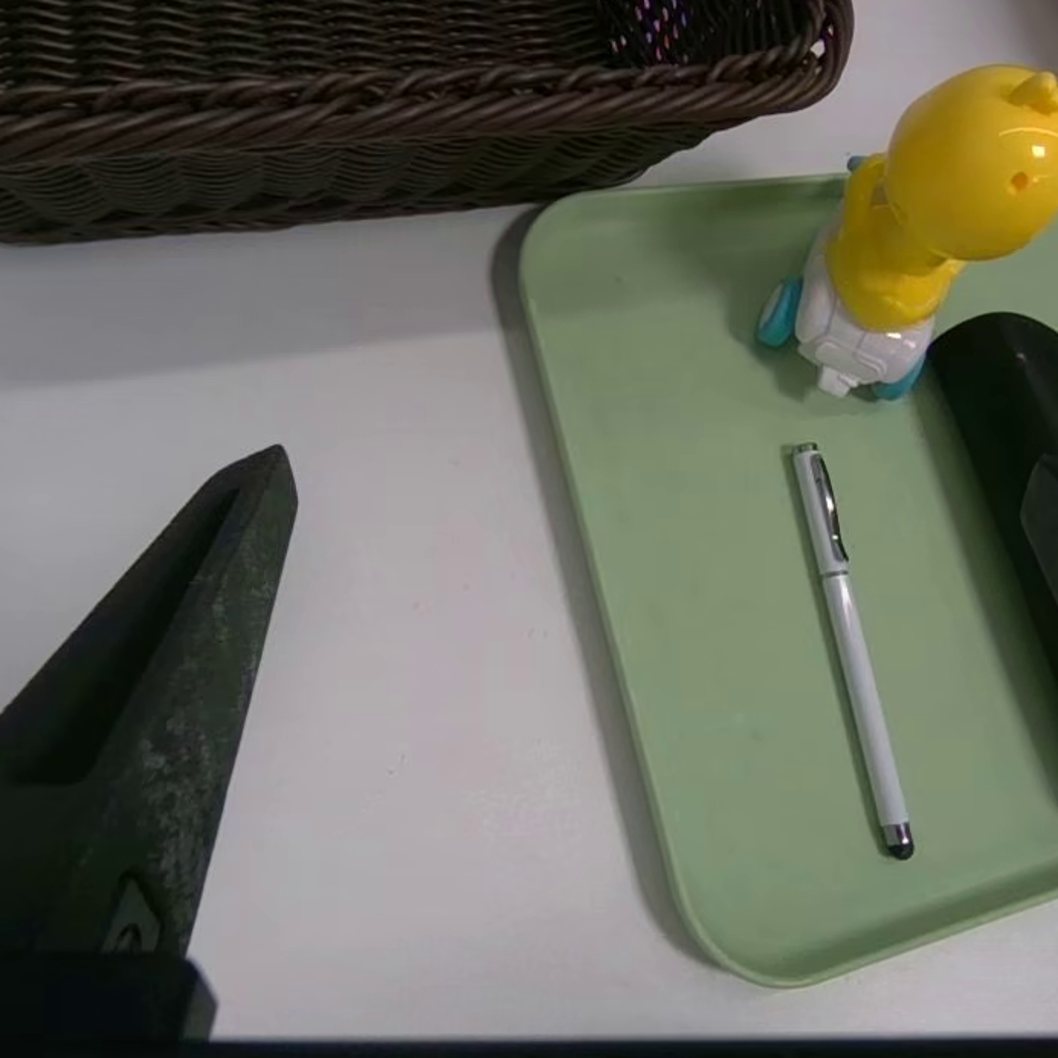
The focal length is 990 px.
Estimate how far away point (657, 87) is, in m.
0.263
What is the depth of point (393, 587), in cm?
30.3
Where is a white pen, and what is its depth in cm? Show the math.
Position in the image: (816, 483)
Edges: (805, 445), (900, 859)
Size in the image = √((900 - 805)² + (859 - 445)²) = 425 px
Actual size ≈ 13.8 cm
Depth = focal length · actual size / size in the image = 990 · 13.8 / 425 = 32.1 cm
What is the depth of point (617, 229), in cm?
36.0
